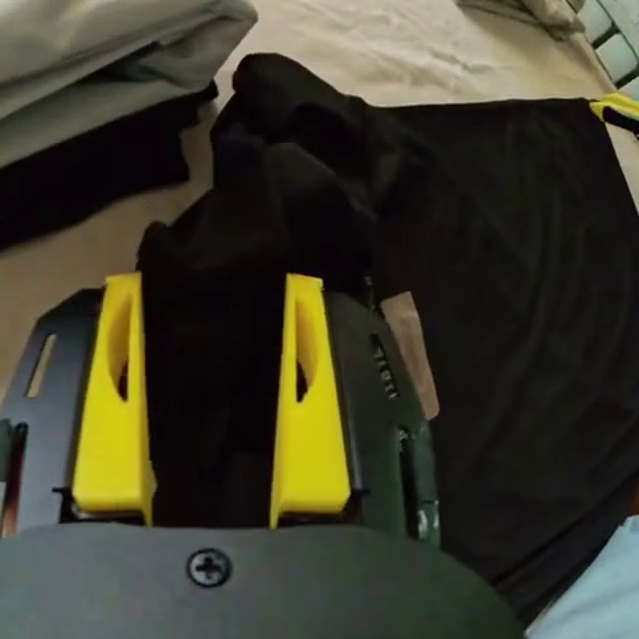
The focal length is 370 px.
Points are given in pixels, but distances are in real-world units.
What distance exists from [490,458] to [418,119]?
0.876 feet

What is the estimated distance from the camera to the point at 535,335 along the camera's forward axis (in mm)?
312

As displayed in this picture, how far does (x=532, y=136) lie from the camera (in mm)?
342

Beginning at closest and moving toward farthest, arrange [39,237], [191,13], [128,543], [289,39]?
1. [128,543]
2. [191,13]
3. [39,237]
4. [289,39]

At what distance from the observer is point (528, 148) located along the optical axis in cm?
33.5

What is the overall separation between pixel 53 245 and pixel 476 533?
0.36m

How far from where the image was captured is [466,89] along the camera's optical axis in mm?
316

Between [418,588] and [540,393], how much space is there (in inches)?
12.38

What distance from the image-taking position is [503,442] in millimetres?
285

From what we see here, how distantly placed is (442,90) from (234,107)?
21.2cm

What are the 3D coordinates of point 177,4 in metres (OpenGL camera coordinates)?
(-0.044, 0.114, -0.098)

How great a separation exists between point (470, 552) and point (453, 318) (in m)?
0.19

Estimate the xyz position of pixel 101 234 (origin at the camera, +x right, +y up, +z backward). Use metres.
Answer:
(-0.120, 0.047, -0.179)

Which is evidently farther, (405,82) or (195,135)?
(405,82)

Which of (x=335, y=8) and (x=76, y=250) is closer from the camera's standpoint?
(x=76, y=250)

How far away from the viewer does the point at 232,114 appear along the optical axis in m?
0.20

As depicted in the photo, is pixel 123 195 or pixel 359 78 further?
pixel 359 78

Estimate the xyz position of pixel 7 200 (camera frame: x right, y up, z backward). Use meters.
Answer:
(-0.156, 0.059, -0.137)

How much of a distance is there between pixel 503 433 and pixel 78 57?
35.6cm

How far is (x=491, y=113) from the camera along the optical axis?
313mm

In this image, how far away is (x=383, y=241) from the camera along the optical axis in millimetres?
250

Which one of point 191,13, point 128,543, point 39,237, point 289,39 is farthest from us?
point 289,39

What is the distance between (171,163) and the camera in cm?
19.1
